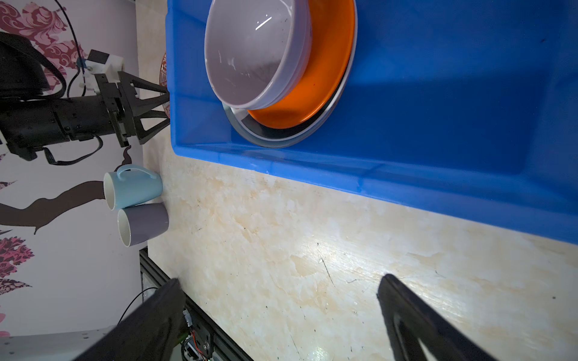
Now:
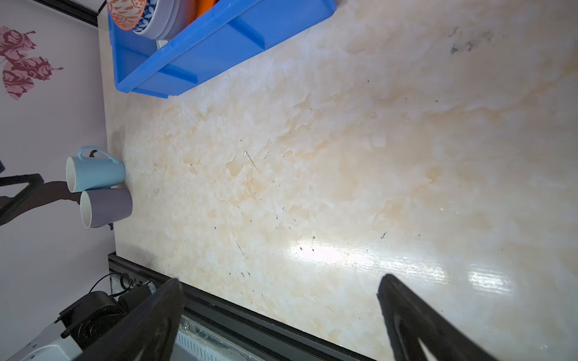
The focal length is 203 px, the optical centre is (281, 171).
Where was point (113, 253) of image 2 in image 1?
[144, 250]
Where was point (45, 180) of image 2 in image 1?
[83, 181]
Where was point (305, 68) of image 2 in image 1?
[443, 219]
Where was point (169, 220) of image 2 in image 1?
[210, 263]
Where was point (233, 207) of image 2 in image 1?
[293, 303]
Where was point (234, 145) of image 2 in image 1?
[306, 243]
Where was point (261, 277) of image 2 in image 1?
out of view
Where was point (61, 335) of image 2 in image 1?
out of view
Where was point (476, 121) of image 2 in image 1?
out of view
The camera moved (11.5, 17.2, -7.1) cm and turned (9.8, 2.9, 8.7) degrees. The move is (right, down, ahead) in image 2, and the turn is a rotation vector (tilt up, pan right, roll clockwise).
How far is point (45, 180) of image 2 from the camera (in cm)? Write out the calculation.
Same point in image 1: (83, 181)
Lens distortion: small
Corrected for the turn = (83, 181) rotated by (-9.8, -2.9, -8.7) degrees = (61, 252)
Shift in y = 252 - 180 = 72 px
Pixels from centre = 252 - 171 = 81 px
Depth = (focal length * move down - pixels from centre * move ahead) / shift = (203 * 17.2 - 81 * (-7.1)) / 72 = (3491.6 - (-575.1)) / 72 = 4066.7 / 72 = 56.5 cm
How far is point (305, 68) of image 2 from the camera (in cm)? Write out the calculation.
Same point in image 1: (443, 219)
Lens distortion: small, but non-square pixels can throw off triangulation
Depth ~ 25.5 cm
